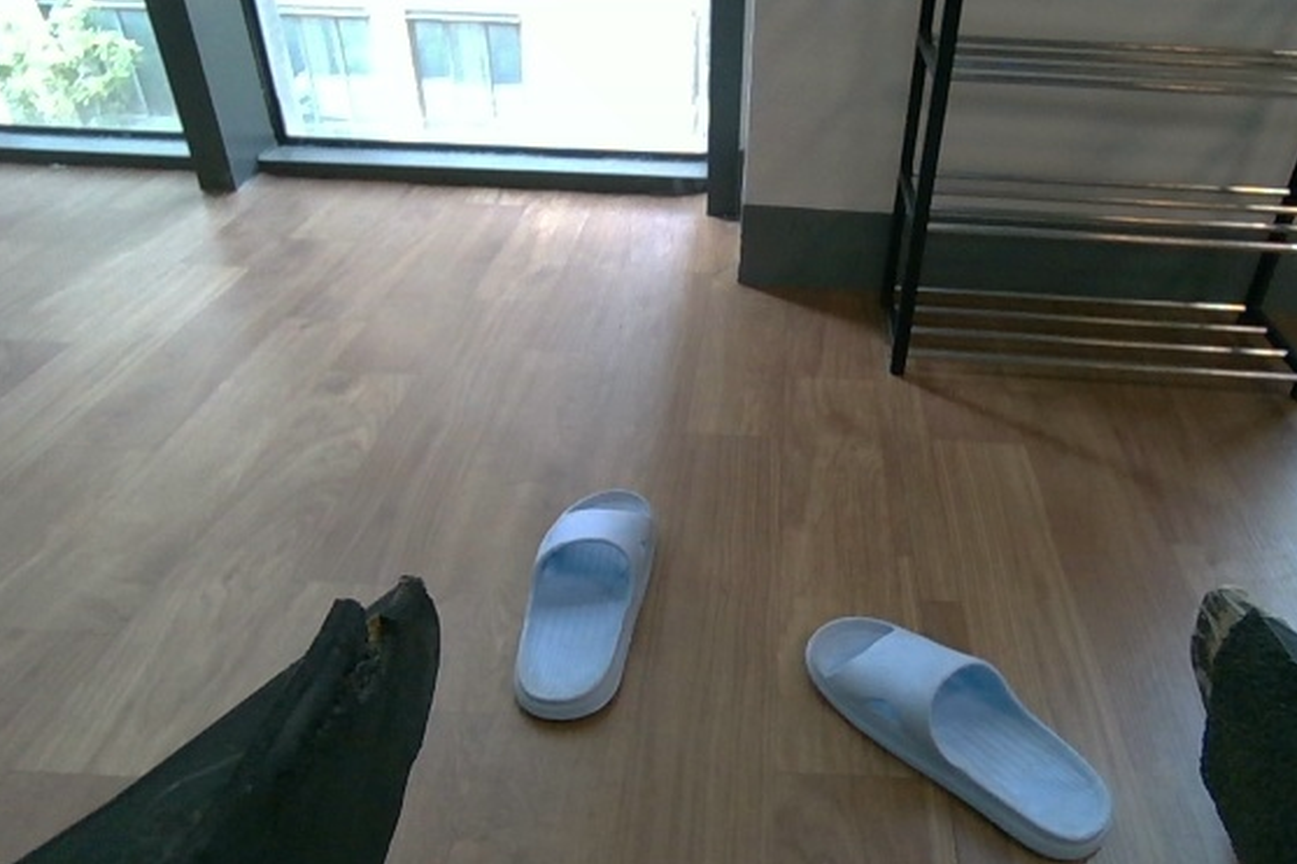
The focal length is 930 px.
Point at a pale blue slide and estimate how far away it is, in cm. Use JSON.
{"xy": [923, 699], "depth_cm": 64.4}
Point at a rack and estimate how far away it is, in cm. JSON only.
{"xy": [1228, 338], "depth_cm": 119.3}
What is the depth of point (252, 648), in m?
0.73
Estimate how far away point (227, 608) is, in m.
0.77
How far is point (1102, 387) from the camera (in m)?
1.08
